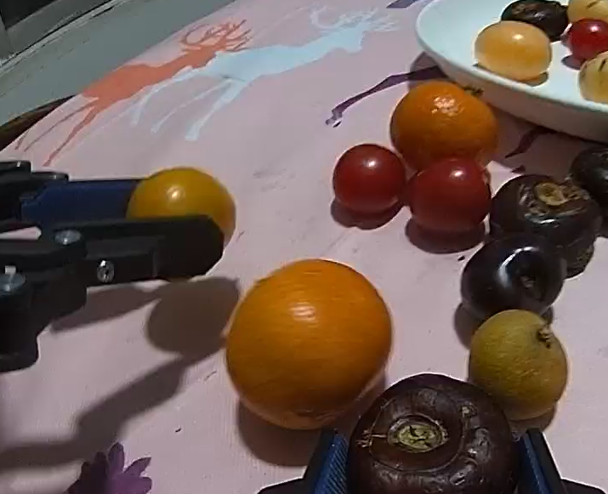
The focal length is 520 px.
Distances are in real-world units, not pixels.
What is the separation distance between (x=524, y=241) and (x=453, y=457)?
72 mm

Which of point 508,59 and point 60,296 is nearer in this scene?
point 60,296

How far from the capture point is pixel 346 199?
0.206 metres

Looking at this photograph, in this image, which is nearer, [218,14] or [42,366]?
[42,366]

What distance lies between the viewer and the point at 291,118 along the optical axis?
0.303 m

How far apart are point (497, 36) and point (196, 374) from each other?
22.7 centimetres

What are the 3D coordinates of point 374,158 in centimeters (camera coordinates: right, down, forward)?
(2.7, -3.5, 20.2)

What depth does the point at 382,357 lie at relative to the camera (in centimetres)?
12.8

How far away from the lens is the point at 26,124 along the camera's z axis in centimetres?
83.6

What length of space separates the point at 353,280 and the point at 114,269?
0.064 m

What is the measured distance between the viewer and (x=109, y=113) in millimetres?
389

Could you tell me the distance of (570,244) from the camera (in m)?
0.156

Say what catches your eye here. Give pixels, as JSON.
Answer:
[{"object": "dark water chestnut", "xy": [431, 455]}]

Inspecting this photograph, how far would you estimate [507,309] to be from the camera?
5.22 inches

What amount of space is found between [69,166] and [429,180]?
262 mm

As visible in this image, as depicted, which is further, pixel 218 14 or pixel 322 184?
pixel 218 14

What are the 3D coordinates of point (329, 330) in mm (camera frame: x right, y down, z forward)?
(6, 19, 121)

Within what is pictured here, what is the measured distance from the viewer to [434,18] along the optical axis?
303mm
